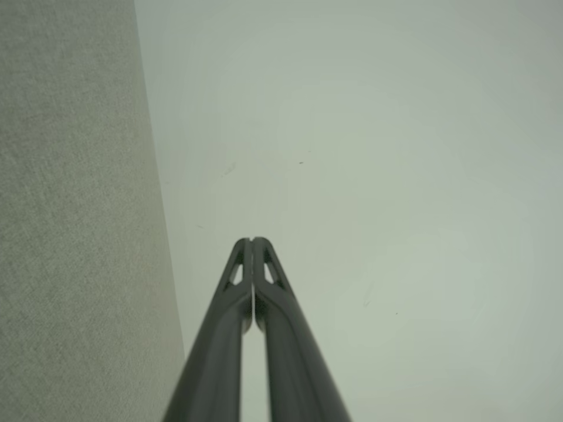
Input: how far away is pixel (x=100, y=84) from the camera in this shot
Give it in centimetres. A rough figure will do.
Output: 19 centimetres
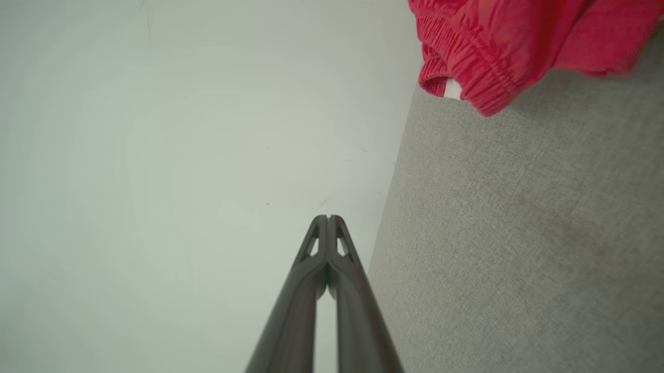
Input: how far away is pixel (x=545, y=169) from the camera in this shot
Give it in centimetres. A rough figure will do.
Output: 14 centimetres
